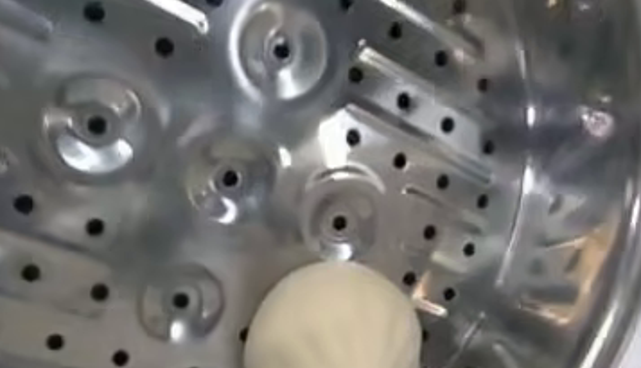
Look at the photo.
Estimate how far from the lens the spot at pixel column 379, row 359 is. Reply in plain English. Maybe 0.236 m.
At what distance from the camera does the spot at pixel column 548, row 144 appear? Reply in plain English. It's roughly 0.265 m from the lens.
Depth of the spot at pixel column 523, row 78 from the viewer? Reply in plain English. Somewhere near 0.268 m.
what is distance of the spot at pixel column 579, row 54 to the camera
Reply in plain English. It's about 0.241 m away.
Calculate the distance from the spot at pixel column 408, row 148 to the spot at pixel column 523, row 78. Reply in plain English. ~0.062 m
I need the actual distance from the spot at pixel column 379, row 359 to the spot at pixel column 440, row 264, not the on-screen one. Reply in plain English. Looks like 0.058 m.
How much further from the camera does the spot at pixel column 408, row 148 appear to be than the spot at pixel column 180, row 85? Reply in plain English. It's 0.042 m deeper.
